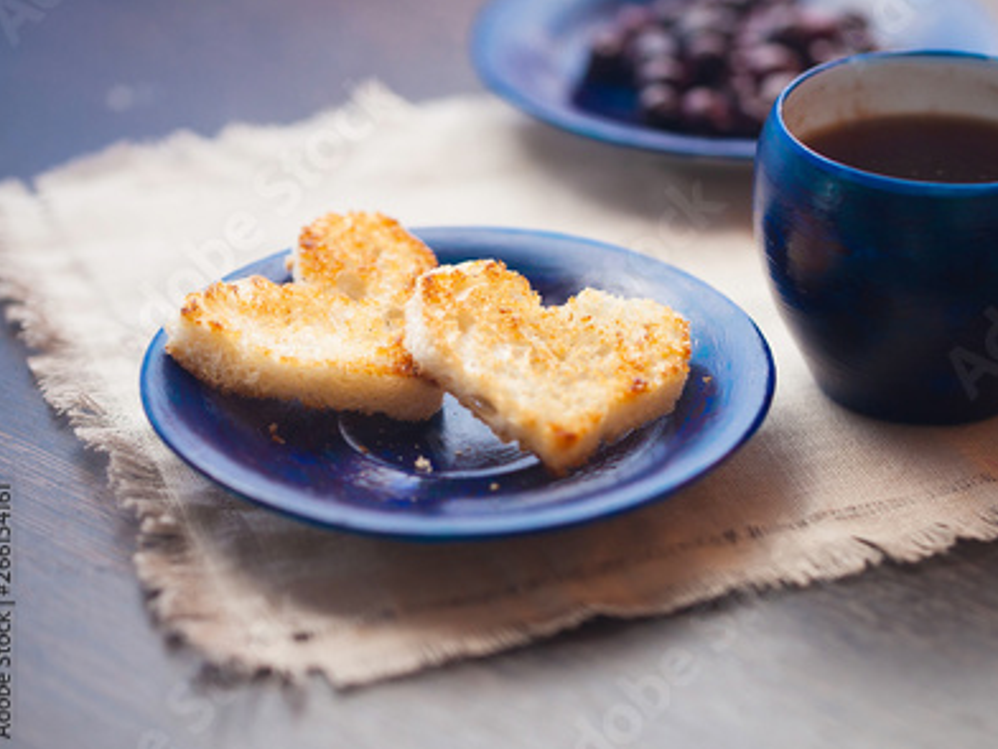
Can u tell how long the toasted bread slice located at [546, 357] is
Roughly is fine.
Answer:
Approximately 0.07 m.
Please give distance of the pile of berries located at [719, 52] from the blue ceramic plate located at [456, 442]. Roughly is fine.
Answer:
Approximately 0.23 m.
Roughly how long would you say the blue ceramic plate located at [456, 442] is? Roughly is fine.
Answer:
Approximately 0.14 m.
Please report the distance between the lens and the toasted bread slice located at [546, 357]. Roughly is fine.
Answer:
Approximately 0.46 m.
